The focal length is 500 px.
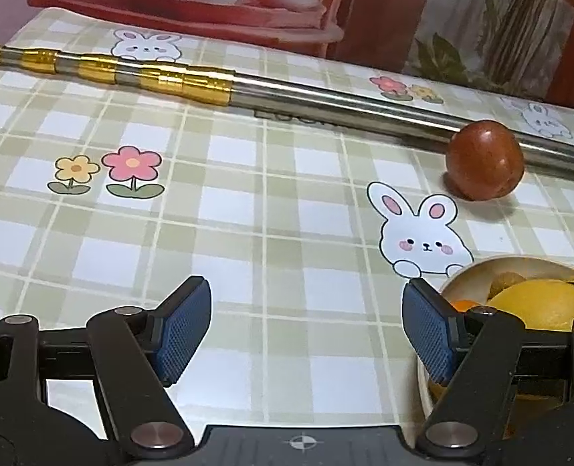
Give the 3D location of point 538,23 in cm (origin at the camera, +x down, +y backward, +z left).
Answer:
(-33.2, -68.9, -41.2)

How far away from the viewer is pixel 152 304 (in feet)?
0.839

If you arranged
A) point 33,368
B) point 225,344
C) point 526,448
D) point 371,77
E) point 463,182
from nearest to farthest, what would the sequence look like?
point 526,448 < point 33,368 < point 225,344 < point 463,182 < point 371,77

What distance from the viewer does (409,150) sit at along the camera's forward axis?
16.35 inches

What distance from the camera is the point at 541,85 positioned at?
76.9 cm

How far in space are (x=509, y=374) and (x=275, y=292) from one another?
20.8 centimetres

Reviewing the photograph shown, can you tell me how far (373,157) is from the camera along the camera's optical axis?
39.7 cm

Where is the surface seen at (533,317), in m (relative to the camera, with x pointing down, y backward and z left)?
(0.038, -0.190, -0.102)

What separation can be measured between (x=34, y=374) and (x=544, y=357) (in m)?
0.096

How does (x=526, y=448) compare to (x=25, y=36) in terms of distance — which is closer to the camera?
(x=526, y=448)

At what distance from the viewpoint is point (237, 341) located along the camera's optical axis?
0.252 m

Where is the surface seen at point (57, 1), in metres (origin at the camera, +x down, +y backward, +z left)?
(-0.315, -0.594, 0.327)

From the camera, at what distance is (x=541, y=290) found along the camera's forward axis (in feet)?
0.654

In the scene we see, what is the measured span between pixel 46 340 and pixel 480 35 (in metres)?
0.781

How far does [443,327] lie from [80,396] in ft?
0.569

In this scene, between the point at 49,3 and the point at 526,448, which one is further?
the point at 49,3

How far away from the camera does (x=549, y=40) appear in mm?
710

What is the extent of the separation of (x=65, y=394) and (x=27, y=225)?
0.370 feet

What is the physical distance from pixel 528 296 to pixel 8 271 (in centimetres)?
26.1

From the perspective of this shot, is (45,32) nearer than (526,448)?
No

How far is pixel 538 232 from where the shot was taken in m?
0.371

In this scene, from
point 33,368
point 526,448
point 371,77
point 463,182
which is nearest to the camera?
point 526,448

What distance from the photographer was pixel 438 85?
0.545m
